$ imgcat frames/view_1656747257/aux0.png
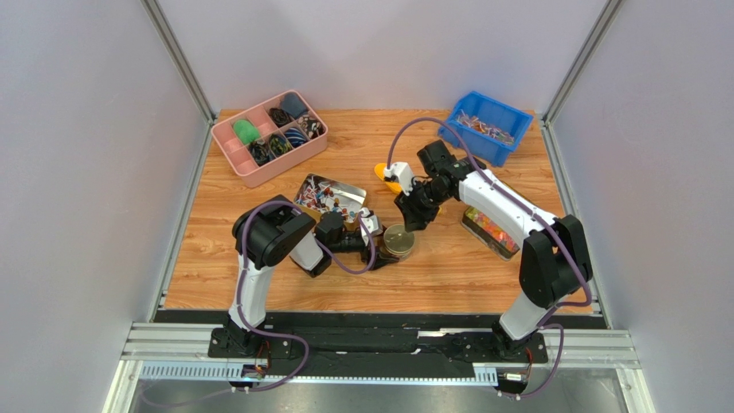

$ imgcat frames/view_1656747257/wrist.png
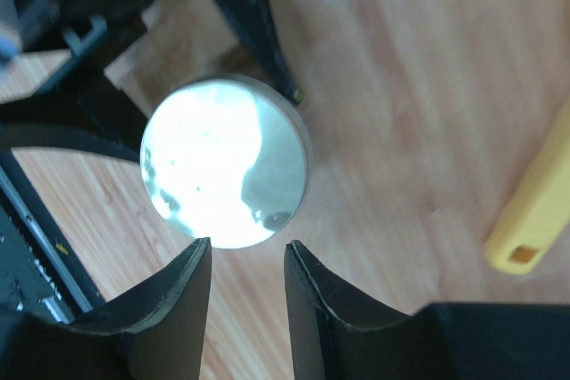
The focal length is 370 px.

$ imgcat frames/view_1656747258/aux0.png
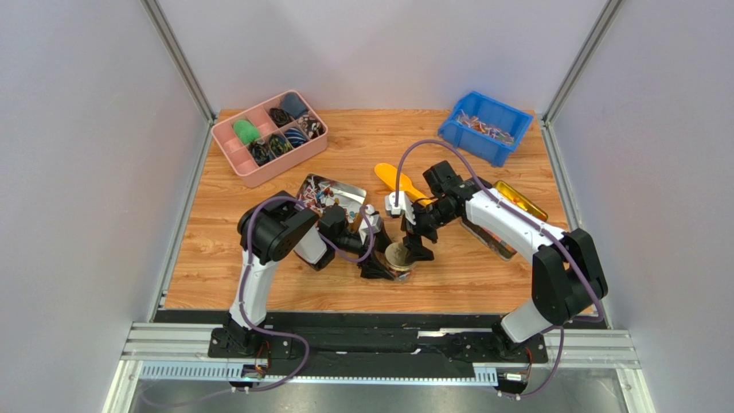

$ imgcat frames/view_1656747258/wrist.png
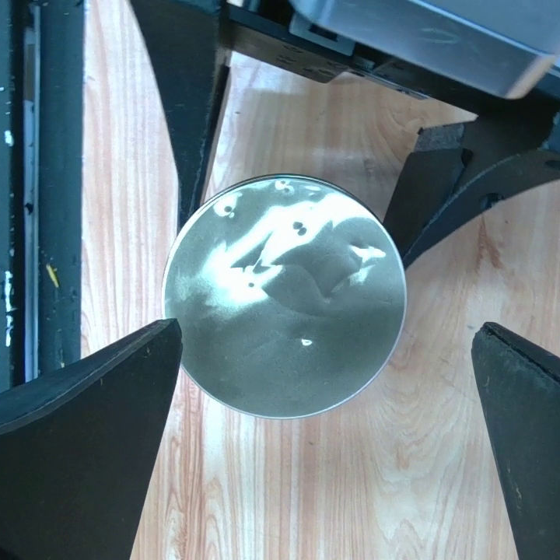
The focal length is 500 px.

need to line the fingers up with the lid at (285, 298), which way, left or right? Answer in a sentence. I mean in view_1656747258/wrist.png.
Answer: To reach the lid at (285, 298), the hand has to go left.
